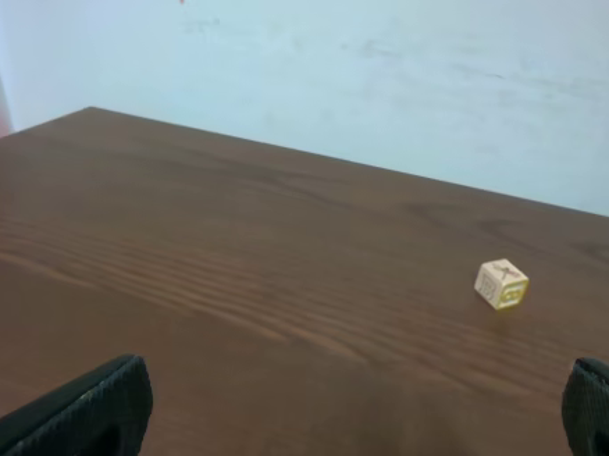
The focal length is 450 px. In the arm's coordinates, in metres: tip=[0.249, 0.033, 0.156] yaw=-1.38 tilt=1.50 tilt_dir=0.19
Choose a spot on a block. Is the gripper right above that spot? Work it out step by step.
Block: pixel (499, 284)
Spot straight below the gripper: below the image
Gap right in the image ≈ 0.143 m
Gap up in the image ≈ 0.238 m
Image right, in the arm's axes = (cos(yaw), sin(yaw)) = (cos(-1.38), sin(-1.38)) = (0.190, -0.982)
Image up, in the arm's axes = (-sin(yaw), cos(yaw)) = (0.982, 0.190)
Move = gap right × image right + gap up × image up = 0.143 × (0.190, -0.982) + 0.238 × (0.982, 0.190) = (0.261, -0.095) m
Target = tip + move = (0.249, 0.033) + (0.261, -0.095) = (0.510, -0.062) m
Length of the move = √(0.261² + (-0.095)²) = 0.278 m
Lined up (within 0.02 m)? 0.278 ≥ 0.02, so no
